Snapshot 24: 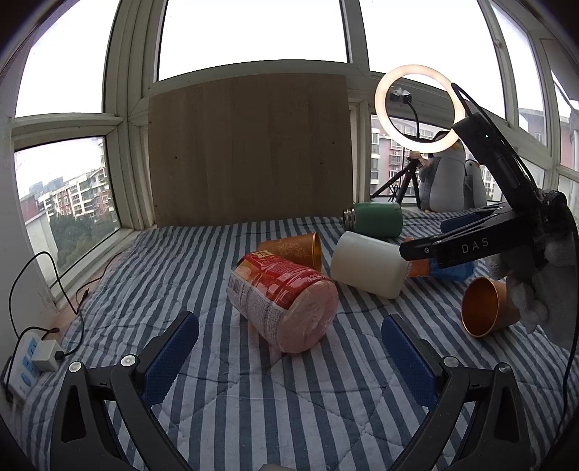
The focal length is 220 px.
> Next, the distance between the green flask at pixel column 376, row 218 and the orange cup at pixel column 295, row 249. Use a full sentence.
Between the green flask at pixel column 376, row 218 and the orange cup at pixel column 295, row 249, the distance is 22.0cm.
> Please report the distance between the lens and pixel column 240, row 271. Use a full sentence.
The distance from the camera to pixel column 240, row 271 comes out to 22.9cm.
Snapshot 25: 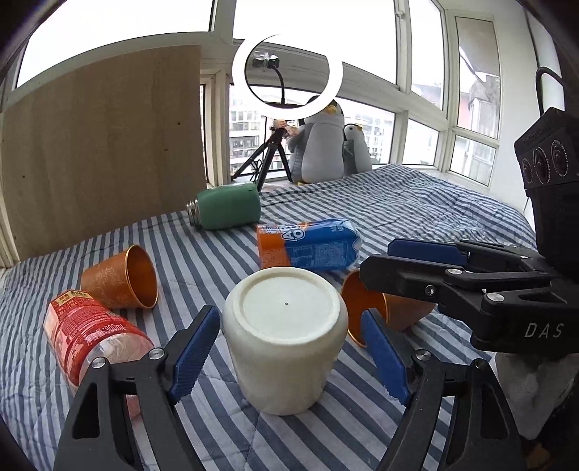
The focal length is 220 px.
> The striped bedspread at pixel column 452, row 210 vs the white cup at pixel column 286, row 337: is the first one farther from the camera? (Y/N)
Y.
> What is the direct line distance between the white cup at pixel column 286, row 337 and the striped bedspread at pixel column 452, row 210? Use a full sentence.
In the real scene, the white cup at pixel column 286, row 337 and the striped bedspread at pixel column 452, row 210 are separated by 65.0cm, point to point.
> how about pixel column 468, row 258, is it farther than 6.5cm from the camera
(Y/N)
Y.
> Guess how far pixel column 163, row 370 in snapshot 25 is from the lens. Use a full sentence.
Pixel column 163, row 370 in snapshot 25 lies at roughly 6.5cm from the camera.
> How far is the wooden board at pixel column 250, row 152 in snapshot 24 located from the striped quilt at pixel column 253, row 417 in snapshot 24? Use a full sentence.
A straight line from the wooden board at pixel column 250, row 152 in snapshot 24 to the striped quilt at pixel column 253, row 417 in snapshot 24 would be 53.4cm long.
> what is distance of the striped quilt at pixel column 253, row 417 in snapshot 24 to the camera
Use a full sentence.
The striped quilt at pixel column 253, row 417 in snapshot 24 is at a depth of 14.5cm.
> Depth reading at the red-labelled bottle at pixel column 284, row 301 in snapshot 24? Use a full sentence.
Relative to the camera, the red-labelled bottle at pixel column 284, row 301 in snapshot 24 sits at a depth of 17.8cm.
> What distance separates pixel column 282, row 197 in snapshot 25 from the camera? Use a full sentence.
The z-distance from the camera to pixel column 282, row 197 in snapshot 25 is 51.2cm.
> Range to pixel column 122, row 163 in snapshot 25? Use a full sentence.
Seen from the camera, pixel column 122, row 163 in snapshot 25 lies at a depth of 34.2cm.
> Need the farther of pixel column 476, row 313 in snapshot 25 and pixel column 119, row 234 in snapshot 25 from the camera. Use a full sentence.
Ranking pixel column 476, row 313 in snapshot 25 and pixel column 119, row 234 in snapshot 25 by depth, the farther comes out as pixel column 119, row 234 in snapshot 25.
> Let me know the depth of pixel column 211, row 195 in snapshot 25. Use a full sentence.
The estimated depth of pixel column 211, row 195 in snapshot 25 from the camera is 34.7cm.
